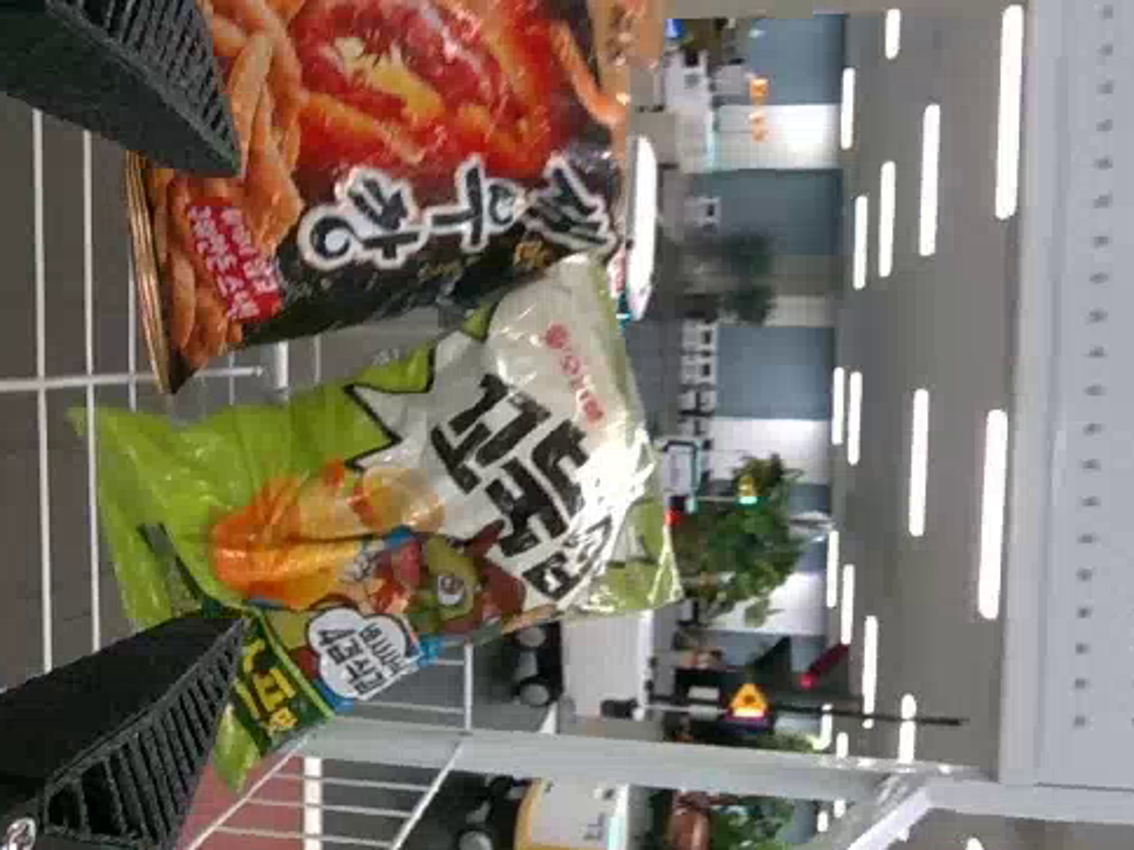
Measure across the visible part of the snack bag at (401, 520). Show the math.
Actual size ≈ 21.4 cm
Opposite edges: (127, 609), (646, 441)
Size in the image = √((646 - 127)² + (609 - 441)²) = 546 px
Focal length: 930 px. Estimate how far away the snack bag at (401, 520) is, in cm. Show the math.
Distance = focal length × actual size / size in the image = 930 × 21.4 / 546 = 36.5 cm
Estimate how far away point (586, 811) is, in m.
4.007
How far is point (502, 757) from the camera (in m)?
0.435
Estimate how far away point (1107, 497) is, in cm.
39.2
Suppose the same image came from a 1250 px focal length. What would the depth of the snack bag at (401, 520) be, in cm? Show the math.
Distance = focal length × actual size / size in the image = 1250 × 21.4 / 546 = 49.0 cm
